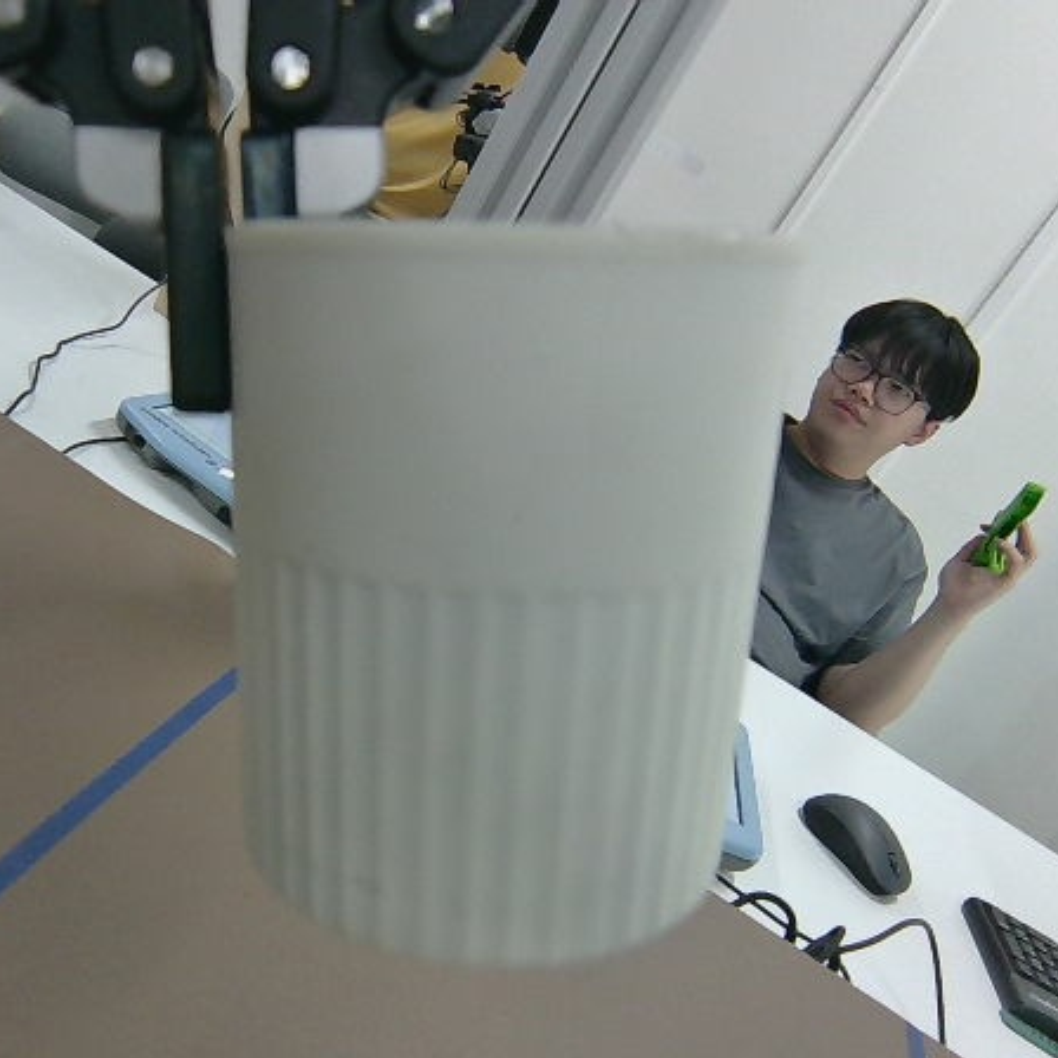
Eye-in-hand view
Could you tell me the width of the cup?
8.4 cm

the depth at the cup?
15.1 cm

